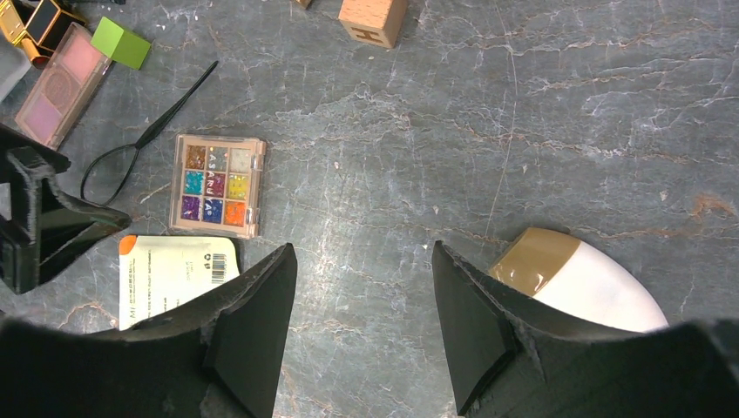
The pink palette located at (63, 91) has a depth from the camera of 31 cm.
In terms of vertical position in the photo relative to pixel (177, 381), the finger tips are further up.
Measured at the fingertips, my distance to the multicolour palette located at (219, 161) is 17 cm.
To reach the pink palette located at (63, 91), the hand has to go left.
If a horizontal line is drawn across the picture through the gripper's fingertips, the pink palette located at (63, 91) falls above it.
